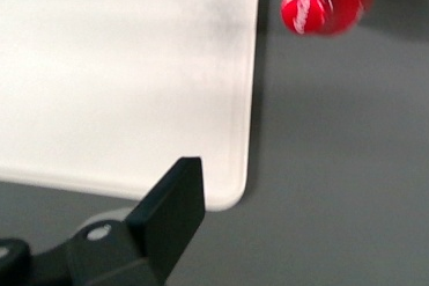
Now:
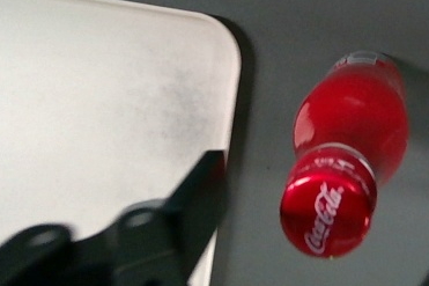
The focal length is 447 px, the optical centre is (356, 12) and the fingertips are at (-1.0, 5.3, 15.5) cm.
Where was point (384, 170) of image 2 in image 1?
[345, 15]
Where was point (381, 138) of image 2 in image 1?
[343, 0]
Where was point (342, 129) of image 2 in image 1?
out of view
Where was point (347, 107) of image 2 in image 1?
out of view
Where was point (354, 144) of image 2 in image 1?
out of view
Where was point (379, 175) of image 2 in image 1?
[341, 14]
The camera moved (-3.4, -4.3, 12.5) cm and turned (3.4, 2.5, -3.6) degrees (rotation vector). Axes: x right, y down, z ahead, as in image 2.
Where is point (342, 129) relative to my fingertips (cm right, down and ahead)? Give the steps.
Match in image 1: out of view, so can't triangulate
Depth by eye ≈ 14.9 cm
Right of the camera = (x - centre x) · depth / focal length = (342 - 356) · 14.9 / 447 = -0.5 cm
Down from the camera = (y - centre y) · depth / focal length = (129 - 12) · 14.9 / 447 = 3.9 cm
Offset = (right, down, depth) - fingertips = (-0.5, 3.9, 14.9) - (-1.0, 5.3, 15.5) = (0.5, -1.4, -0.6) cm
If I closed now, would that point be between the fingertips? maybe
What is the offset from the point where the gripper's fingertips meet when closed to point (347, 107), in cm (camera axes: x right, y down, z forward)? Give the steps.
Match in image 1: out of view, so can't triangulate
Depth by eye ≈ 16.2 cm
Right of the camera = (x - centre x) · depth / focal length = (347 - 356) · 16.2 / 447 = -0.3 cm
Down from the camera = (y - centre y) · depth / focal length = (107 - 12) · 16.2 / 447 = 3.4 cm
Offset = (right, down, depth) - fingertips = (-0.3, 3.4, 16.2) - (-1.0, 5.3, 15.5) = (0.7, -1.9, 0.7) cm
If I closed now, would that point be between the fingertips? maybe
